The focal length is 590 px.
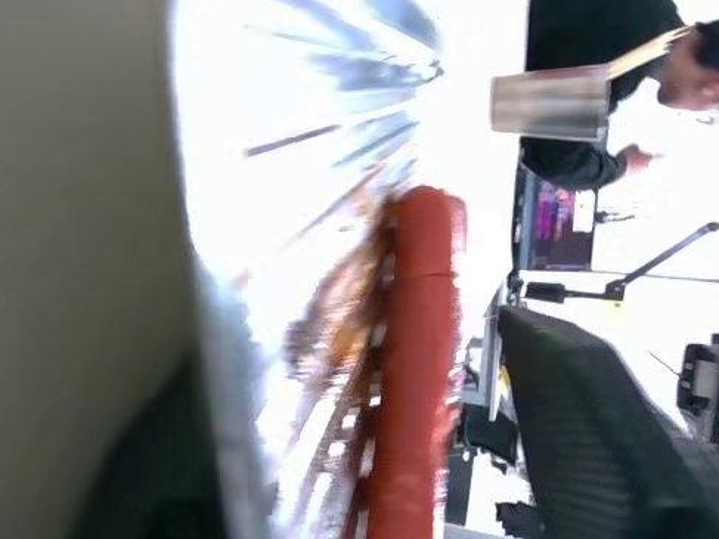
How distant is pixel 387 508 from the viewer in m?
0.111

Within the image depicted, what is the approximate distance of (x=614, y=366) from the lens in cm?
7.3

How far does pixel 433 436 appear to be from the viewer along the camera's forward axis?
0.115 metres

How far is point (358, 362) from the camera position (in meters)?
0.113

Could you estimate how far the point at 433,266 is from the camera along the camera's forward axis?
0.124 meters

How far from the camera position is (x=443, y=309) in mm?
121

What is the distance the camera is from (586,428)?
0.069m

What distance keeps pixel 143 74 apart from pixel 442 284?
0.238ft

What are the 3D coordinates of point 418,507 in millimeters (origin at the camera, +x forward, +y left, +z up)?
(112, -11, -46)

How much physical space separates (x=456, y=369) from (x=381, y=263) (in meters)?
0.032

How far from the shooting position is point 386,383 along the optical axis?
0.118m

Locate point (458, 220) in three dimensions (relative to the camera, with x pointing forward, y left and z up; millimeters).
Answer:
(132, -22, 11)

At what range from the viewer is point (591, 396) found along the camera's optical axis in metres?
0.070

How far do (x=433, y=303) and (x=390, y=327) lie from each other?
1.0 cm

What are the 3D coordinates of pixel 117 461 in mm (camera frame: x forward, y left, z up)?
(66, 28, -22)

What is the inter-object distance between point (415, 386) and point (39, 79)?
0.084 m
